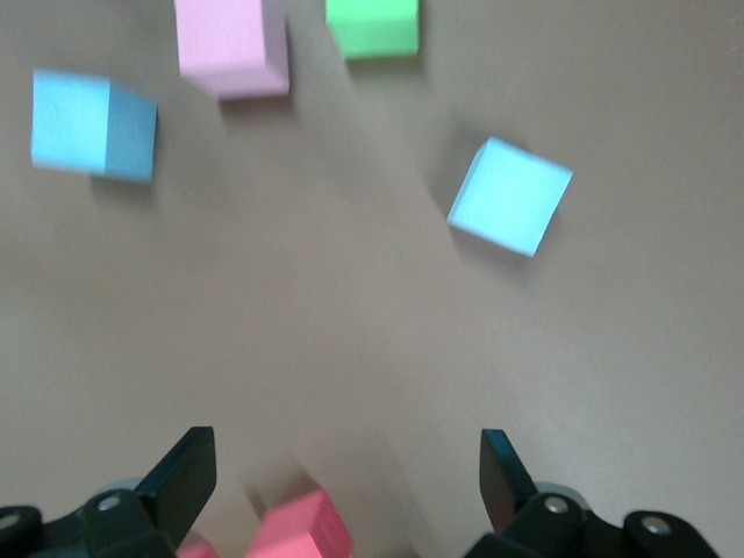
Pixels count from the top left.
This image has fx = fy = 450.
[request] does the tool need to go right to center on the light blue block at (94, 123)
(a) No (b) Yes
[reply] (a) No
[request] In the wrist camera image, what side-to-side and up-down translation aligns the tool tip with the green cube at (372, 26)?
(a) 0.8 centimeters right; 22.6 centimeters down (b) 0.8 centimeters right; 22.6 centimeters up
[reply] (b) 0.8 centimeters right; 22.6 centimeters up
[request] To grab the pink block at (234, 44), do I steer left or right?
(a) left (b) right
[reply] (a) left
[request] gripper pushed 7 centimeters where it points... still short of the green cube at (372, 26)?
(a) Yes (b) No
[reply] (a) Yes
[request] In the wrist camera, up or down from the end effector centerline, how far is the light blue block at (94, 123)?
(a) 16.4 centimeters down (b) 16.4 centimeters up
[reply] (b) 16.4 centimeters up
